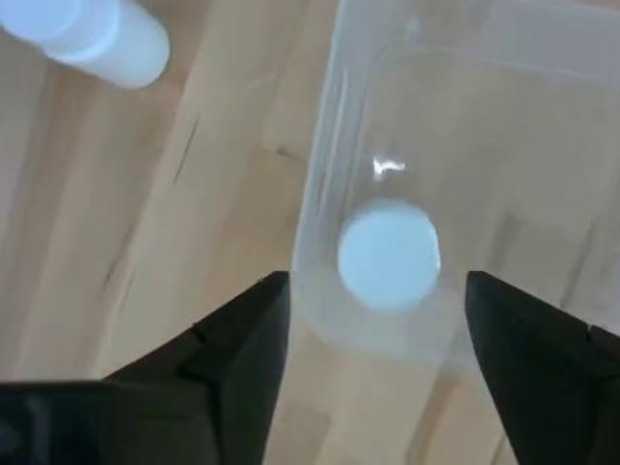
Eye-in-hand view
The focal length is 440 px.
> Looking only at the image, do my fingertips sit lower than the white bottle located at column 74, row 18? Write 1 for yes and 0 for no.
1
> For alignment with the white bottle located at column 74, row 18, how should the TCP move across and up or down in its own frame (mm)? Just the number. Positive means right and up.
[-111, 70]
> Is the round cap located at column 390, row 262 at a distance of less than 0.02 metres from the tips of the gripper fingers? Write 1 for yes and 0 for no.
0
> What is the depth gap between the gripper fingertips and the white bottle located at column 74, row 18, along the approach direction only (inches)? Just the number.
3.2
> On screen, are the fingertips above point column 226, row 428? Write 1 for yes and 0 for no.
1
